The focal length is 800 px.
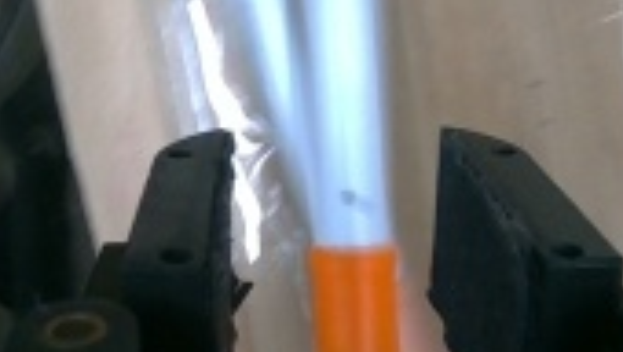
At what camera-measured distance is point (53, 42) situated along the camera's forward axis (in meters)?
0.181

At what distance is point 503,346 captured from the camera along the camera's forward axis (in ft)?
0.267

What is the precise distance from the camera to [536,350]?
3.01 inches

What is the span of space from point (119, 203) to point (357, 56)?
6.8cm

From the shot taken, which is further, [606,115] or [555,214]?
[606,115]

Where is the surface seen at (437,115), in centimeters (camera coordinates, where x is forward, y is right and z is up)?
(17.5, 2.7, 1.3)

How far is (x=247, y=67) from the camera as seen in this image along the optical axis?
176 mm

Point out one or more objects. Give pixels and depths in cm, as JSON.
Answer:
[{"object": "orange-capped marker", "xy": [346, 159], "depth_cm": 16.5}]

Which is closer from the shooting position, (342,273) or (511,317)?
(511,317)

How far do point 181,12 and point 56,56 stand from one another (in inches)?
1.27

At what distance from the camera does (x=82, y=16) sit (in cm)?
17.8

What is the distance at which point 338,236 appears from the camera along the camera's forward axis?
0.551 feet

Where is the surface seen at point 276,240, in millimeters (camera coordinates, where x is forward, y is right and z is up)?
(185, -8, -15)

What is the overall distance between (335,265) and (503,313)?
9.0cm

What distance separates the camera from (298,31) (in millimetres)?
169

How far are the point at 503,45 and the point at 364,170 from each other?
4.0 centimetres

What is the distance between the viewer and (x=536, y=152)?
17.5 centimetres
